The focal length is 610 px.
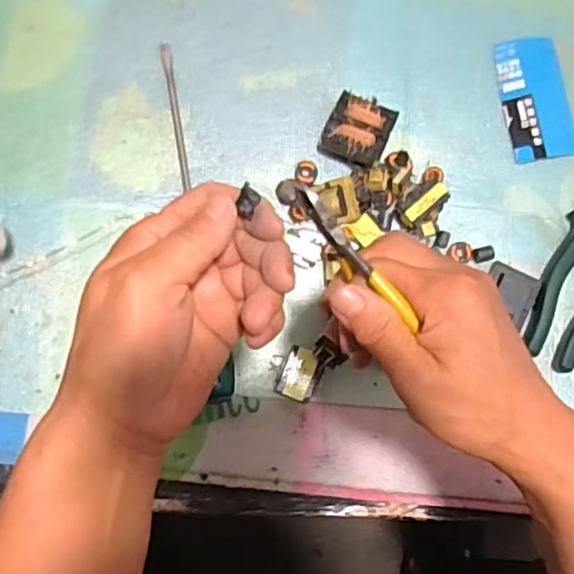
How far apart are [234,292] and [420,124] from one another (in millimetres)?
295

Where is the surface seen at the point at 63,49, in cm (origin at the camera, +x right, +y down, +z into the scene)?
(-17.8, -19.0, 51.5)

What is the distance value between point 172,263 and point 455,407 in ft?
0.444

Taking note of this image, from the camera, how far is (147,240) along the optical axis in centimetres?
27.1

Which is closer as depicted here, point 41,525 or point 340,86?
point 41,525

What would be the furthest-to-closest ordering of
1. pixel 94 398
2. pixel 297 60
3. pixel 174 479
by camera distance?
pixel 297 60 → pixel 174 479 → pixel 94 398

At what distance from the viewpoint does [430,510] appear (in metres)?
0.484

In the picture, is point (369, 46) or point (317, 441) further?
point (369, 46)

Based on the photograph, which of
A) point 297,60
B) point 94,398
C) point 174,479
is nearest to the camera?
point 94,398

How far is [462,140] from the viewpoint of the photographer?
0.515 m

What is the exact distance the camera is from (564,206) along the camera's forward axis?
0.511 metres

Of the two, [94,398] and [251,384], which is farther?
[251,384]

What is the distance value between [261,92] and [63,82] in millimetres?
158

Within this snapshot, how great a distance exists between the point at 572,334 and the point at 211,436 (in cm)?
30.4

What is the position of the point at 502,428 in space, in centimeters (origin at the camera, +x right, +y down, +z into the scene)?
(9.5, 6.2, 26.0)

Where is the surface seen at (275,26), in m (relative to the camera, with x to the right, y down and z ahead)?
(-0.008, -0.218, 0.524)

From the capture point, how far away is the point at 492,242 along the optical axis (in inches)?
19.78

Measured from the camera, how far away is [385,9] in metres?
0.533

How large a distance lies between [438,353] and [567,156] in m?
0.339

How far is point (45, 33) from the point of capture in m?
0.516

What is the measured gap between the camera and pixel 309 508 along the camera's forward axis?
481 millimetres

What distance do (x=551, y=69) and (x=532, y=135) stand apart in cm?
6.3

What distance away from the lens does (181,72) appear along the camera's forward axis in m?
0.516
